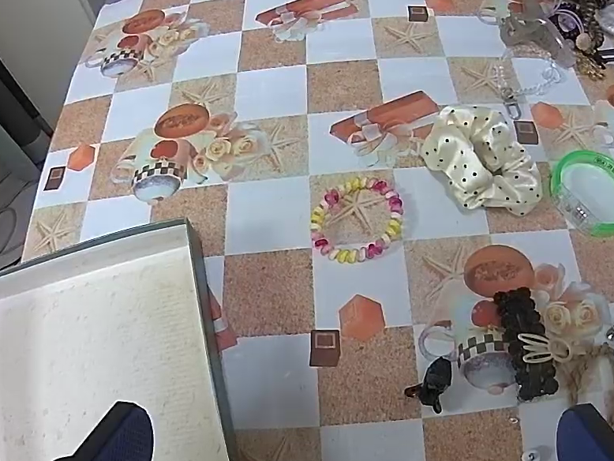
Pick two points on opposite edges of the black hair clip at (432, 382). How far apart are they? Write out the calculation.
Physical span ~ 3.5 cm
Edge pixels: (421, 403), (447, 356)
Span in the image = sqrt((447 - 421)**2 + (403 - 356)**2) = 54 px
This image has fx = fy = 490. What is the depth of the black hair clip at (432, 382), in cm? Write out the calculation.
Depth = focal length * physical span / span in the image = 490 * 3.5 / 54 = 31.8 cm
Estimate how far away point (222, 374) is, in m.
0.314
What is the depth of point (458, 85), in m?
0.415
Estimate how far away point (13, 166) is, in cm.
101.2
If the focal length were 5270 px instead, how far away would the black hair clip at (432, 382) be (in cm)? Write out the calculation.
Depth = focal length * physical span / span in the image = 5270 * 3.5 / 54 = 341.6 cm
